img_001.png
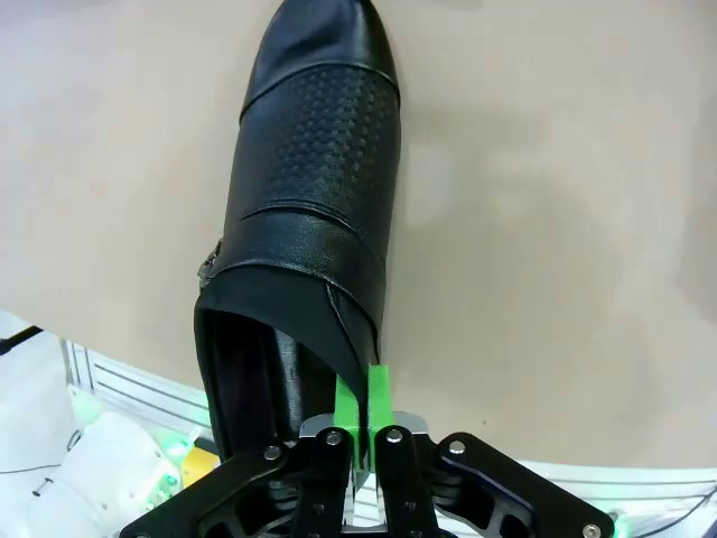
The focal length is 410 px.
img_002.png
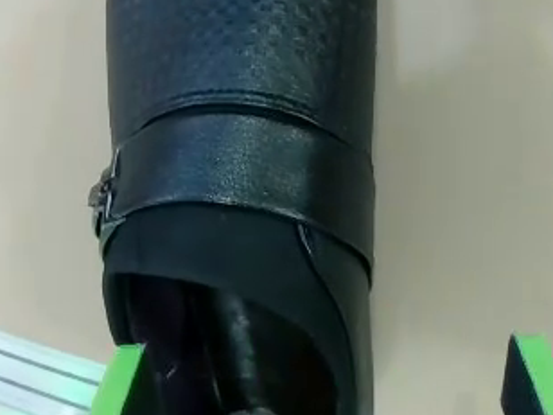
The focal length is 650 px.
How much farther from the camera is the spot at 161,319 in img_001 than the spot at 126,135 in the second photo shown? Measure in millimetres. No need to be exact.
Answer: 102 mm
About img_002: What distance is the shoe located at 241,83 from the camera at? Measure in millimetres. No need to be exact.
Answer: 154 mm
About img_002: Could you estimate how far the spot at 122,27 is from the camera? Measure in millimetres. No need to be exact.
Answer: 176 mm
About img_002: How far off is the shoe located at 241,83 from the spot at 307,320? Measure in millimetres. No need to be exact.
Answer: 58 mm
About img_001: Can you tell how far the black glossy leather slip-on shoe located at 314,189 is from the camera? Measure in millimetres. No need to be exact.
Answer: 145 mm
